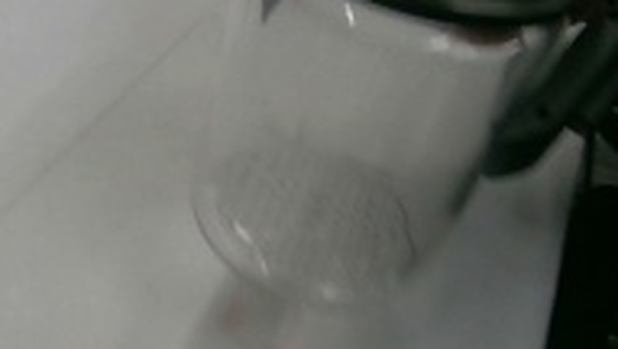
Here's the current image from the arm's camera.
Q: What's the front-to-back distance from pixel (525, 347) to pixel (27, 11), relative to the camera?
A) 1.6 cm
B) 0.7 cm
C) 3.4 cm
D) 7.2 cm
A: D
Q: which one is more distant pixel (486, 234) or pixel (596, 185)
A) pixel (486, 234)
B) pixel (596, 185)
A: B
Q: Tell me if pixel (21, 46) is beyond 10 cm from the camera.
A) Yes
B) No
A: A
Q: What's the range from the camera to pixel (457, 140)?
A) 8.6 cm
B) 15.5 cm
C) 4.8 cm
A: B
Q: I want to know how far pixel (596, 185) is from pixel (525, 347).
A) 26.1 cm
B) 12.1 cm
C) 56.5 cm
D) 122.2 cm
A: B
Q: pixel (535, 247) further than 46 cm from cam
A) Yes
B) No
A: B
